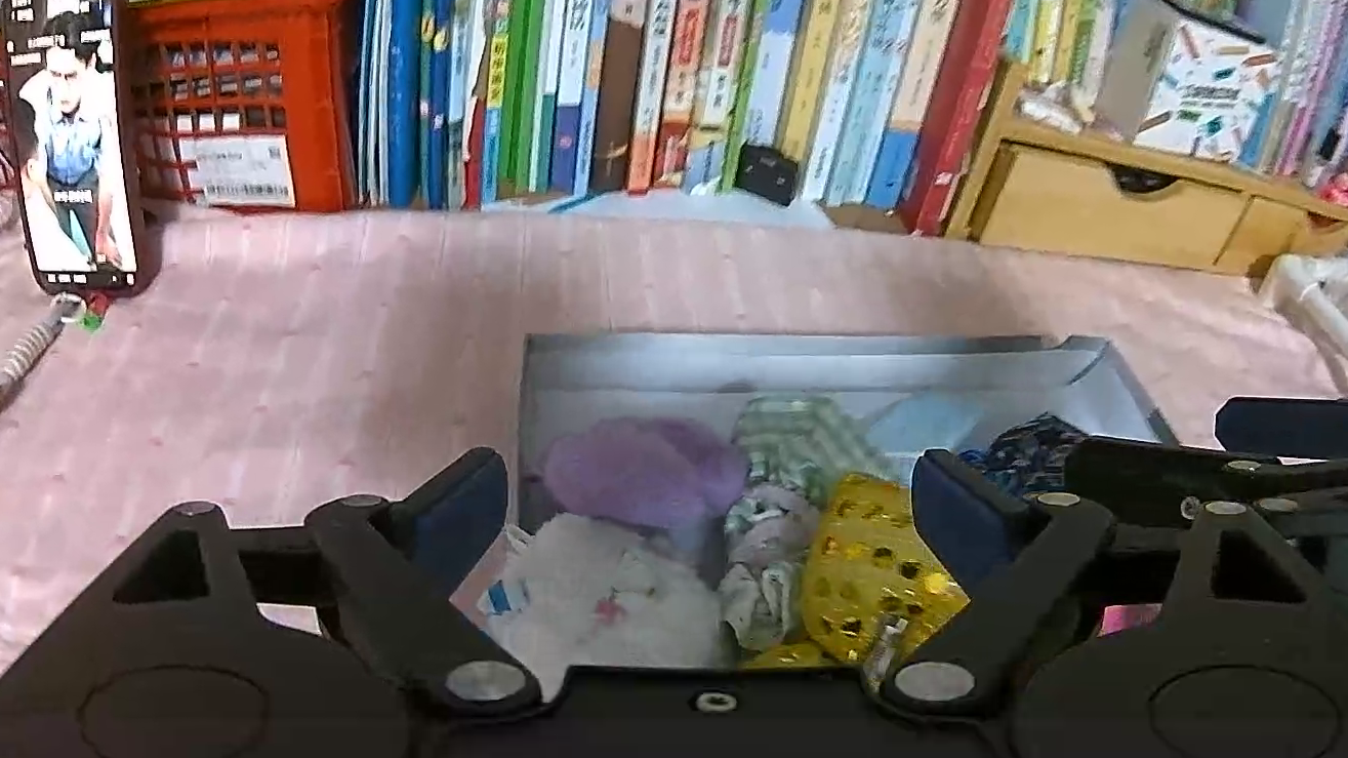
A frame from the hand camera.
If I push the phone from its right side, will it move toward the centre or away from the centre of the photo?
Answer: away from the centre
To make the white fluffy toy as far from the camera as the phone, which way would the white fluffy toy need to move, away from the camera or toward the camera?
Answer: away from the camera
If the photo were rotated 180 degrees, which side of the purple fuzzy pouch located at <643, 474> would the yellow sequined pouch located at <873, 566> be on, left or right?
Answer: left
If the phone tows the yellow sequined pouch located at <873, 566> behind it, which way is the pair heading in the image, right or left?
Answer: left
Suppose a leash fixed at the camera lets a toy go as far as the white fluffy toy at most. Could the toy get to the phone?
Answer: no
